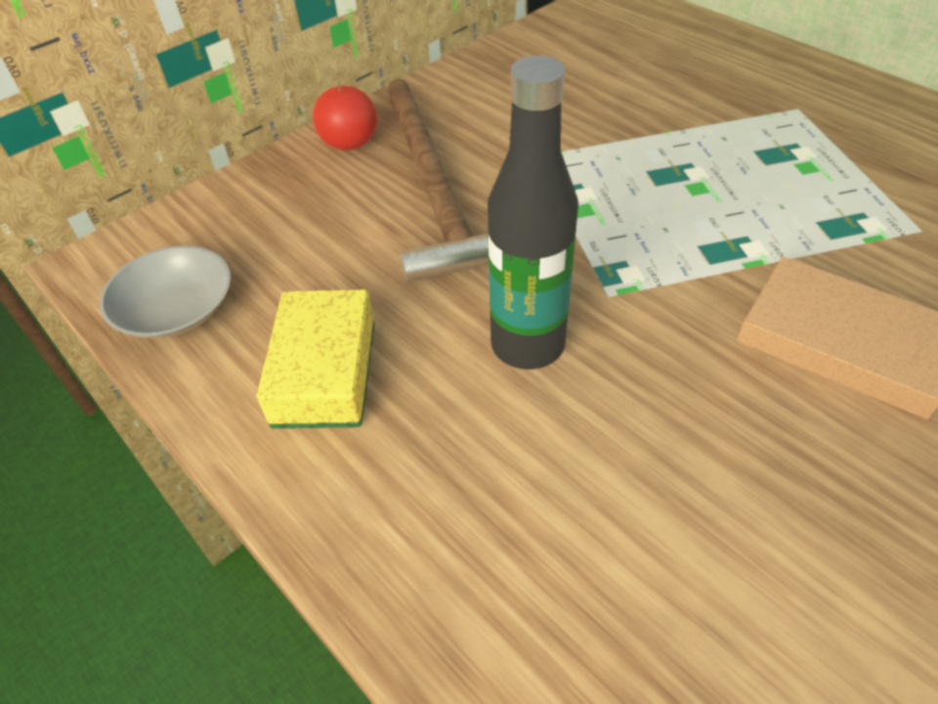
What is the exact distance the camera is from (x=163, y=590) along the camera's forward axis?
1408 millimetres

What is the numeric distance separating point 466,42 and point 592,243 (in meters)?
0.64

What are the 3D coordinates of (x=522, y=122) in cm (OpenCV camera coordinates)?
(3.1, -13.3, 42.2)

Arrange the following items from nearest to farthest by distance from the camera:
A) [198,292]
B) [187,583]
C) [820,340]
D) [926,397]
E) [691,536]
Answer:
1. [691,536]
2. [926,397]
3. [820,340]
4. [198,292]
5. [187,583]

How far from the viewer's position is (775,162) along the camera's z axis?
72.5cm

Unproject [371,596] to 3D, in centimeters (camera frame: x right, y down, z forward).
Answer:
(-6.0, 15.2, 45.3)

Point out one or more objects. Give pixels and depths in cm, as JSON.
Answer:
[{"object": "bottle", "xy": [532, 224], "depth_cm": 45.9}, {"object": "bowl", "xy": [165, 291], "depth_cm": 63.2}]

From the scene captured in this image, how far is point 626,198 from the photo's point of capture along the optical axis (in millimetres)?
698

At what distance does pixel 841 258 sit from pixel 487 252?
30.8 centimetres

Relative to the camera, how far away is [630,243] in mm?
655

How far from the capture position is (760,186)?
2.303ft

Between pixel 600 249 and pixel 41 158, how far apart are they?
24.17 inches

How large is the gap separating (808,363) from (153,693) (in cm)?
124.5

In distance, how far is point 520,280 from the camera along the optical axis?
495mm

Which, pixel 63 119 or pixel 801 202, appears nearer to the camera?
pixel 801 202

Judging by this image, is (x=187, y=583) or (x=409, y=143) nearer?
(x=409, y=143)

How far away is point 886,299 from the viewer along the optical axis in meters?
0.57

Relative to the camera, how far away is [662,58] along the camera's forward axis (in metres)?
0.87
